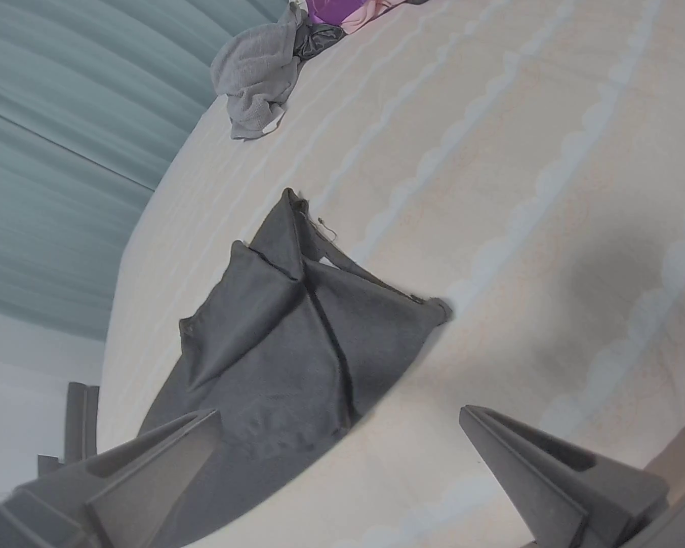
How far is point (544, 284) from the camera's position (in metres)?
0.11

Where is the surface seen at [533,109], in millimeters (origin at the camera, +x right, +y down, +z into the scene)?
(125, -107, 132)

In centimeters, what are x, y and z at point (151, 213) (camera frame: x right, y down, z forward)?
(-74.2, -24.2, 86.7)

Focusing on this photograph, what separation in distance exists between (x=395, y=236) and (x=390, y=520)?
16.8 centimetres

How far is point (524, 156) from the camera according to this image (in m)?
0.13

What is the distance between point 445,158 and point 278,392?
193 millimetres

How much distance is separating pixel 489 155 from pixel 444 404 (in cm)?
14.7

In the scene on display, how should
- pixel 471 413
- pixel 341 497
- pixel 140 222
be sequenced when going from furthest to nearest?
pixel 140 222 → pixel 341 497 → pixel 471 413

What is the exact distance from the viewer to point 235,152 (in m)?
0.43

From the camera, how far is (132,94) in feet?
2.96

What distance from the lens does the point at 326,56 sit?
354mm

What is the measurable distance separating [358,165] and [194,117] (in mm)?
1420

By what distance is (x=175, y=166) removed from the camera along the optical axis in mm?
872

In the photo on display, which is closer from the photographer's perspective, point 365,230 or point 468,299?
point 468,299

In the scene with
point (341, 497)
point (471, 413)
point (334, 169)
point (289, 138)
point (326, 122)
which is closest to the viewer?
point (471, 413)

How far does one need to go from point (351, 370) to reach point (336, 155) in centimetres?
19.3

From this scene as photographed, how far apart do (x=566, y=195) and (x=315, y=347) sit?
0.17 metres

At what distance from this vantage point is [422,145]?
17.9 cm

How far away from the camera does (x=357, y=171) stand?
0.21m

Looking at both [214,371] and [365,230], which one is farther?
[214,371]

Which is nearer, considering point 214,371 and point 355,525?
point 355,525

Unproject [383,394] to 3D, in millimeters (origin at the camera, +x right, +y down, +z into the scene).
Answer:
(22, 65, 133)

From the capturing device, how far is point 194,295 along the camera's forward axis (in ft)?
1.10
